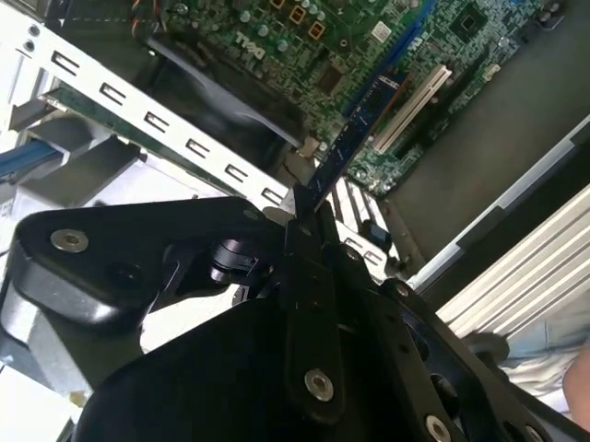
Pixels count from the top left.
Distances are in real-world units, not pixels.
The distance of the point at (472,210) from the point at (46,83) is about 12in.
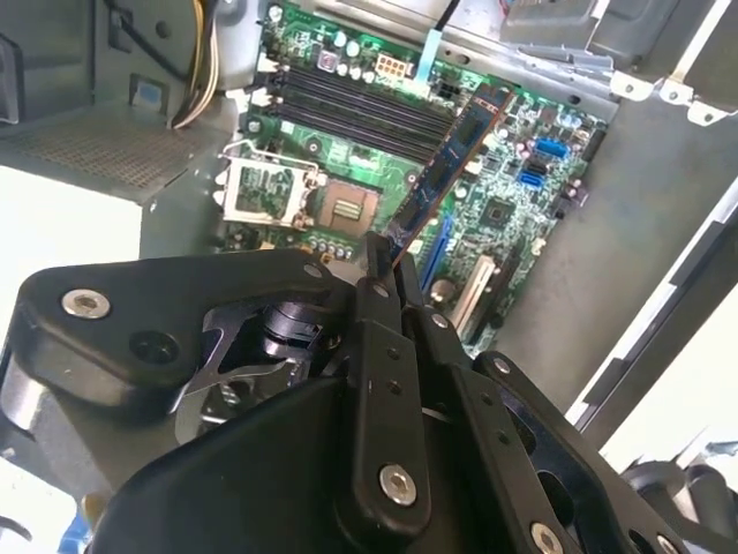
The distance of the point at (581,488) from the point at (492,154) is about 11in.
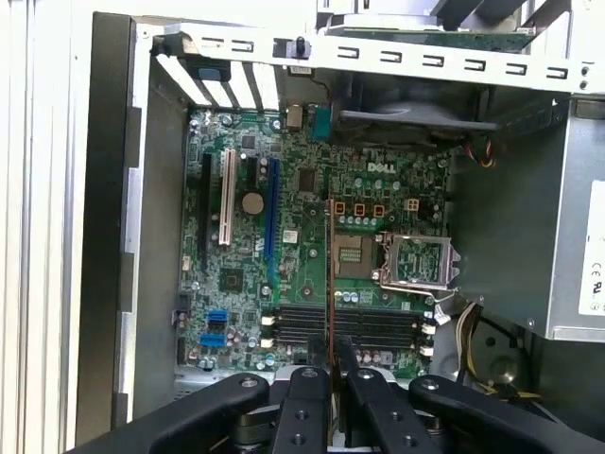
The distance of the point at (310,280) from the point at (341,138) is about 6in.
